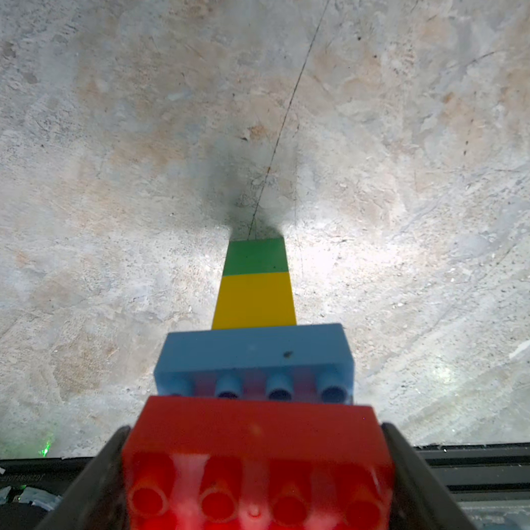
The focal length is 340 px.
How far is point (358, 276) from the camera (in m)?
0.201
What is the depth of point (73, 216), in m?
0.190
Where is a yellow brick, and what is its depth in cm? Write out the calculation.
Position in the image: (253, 296)
Endpoints: (217, 302), (292, 298)
Size in the image = sqrt((292 - 217)^2 + (302 - 298)^2) = 75 px
Physical size ≈ 3.2 cm
Depth = focal length * physical size / size in the image = 340 * 3.2 / 75 = 14.5 cm
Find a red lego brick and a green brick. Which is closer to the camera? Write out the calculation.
Red lego brick: at (253, 471), depth ≈ 7.6 cm
Green brick: at (253, 256), depth ≈ 17.5 cm
Compare the depths: 7.6 < 17.5
Closer to the camera: red lego brick
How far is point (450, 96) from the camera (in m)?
0.163
